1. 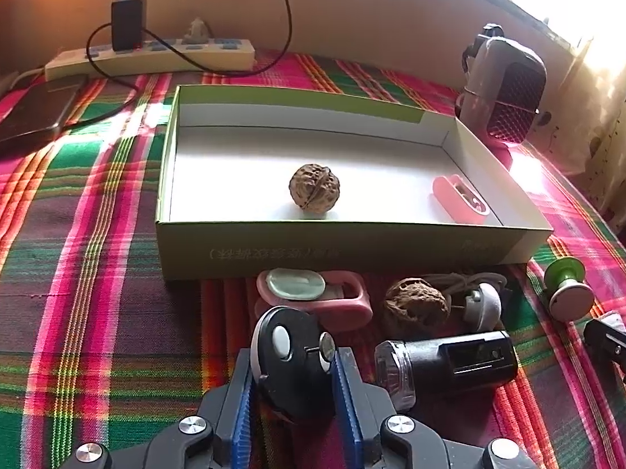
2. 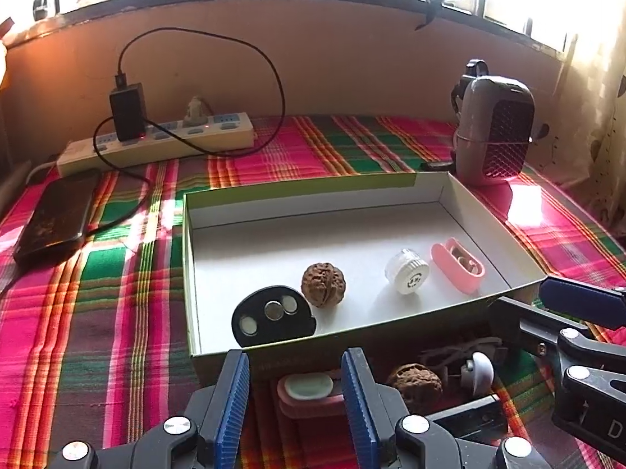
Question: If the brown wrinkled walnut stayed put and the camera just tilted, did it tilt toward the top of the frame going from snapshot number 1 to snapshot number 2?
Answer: yes

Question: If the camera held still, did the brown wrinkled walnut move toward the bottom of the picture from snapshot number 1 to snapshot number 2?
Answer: yes

